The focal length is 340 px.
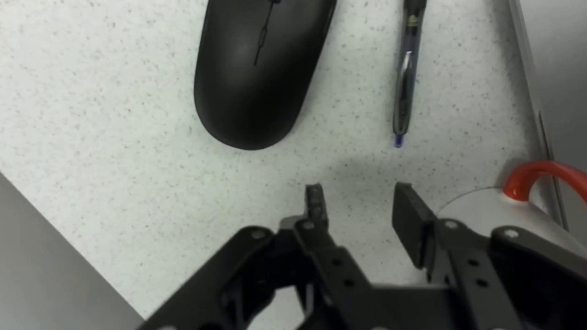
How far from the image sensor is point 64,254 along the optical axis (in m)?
0.307

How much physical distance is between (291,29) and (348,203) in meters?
0.129

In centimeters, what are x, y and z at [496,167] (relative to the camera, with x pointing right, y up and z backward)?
(13.8, -0.2, -23.0)

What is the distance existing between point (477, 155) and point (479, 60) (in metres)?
0.063

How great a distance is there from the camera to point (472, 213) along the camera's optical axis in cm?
22.3

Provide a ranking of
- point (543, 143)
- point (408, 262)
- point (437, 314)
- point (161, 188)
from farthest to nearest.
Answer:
point (408, 262) → point (161, 188) → point (543, 143) → point (437, 314)

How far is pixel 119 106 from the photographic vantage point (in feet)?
0.704

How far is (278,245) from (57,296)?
0.935 feet

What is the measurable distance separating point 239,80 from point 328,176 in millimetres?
93

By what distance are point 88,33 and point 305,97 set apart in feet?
0.425

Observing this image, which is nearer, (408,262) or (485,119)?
(485,119)

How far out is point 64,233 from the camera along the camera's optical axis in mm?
263

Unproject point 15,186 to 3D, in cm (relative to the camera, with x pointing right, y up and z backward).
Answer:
(-20.6, -1.6, -25.3)

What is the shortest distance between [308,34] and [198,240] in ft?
0.574

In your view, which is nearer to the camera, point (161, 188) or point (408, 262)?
point (161, 188)

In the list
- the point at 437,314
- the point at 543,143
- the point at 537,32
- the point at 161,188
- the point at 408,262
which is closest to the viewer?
the point at 437,314

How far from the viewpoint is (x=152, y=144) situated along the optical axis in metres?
0.227

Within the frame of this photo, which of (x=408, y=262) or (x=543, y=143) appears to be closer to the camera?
(x=543, y=143)

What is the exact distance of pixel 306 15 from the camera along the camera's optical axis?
0.555ft

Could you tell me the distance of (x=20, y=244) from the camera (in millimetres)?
281

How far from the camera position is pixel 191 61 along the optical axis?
0.201 m

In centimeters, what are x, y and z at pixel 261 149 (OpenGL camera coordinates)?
(-2.2, 1.0, -22.7)

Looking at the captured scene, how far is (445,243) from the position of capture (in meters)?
0.111
